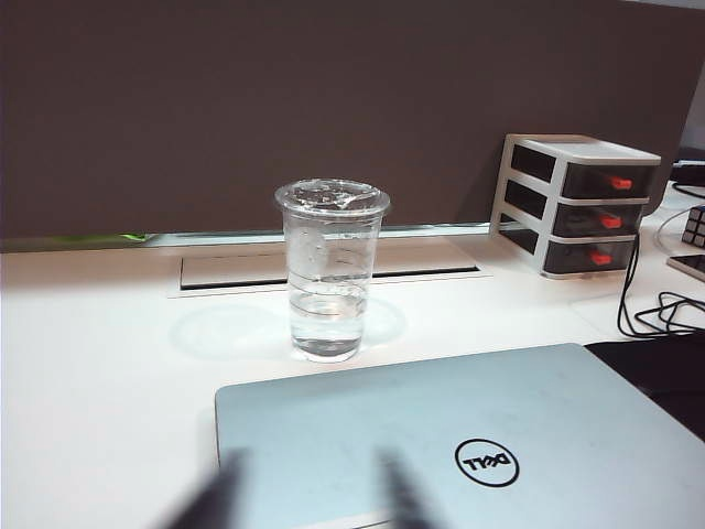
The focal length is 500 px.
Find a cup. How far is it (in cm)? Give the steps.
Pixel: (332, 270)
Edge pixels: (332, 180), (332, 362)
Size in the image = 362 − 180 = 182 px
Actual size ≈ 15.9 cm
Distance = focal length × actual size / size in the image = 500 × 15.9 / 182 = 43.7 cm
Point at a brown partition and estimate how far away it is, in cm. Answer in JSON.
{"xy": [277, 99], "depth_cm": 61.6}
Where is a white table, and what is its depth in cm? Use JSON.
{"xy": [100, 365], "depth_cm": 41.7}
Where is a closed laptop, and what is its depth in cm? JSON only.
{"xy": [474, 442], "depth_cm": 33.4}
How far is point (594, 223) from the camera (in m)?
0.632
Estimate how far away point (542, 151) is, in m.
0.654
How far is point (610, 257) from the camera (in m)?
0.660
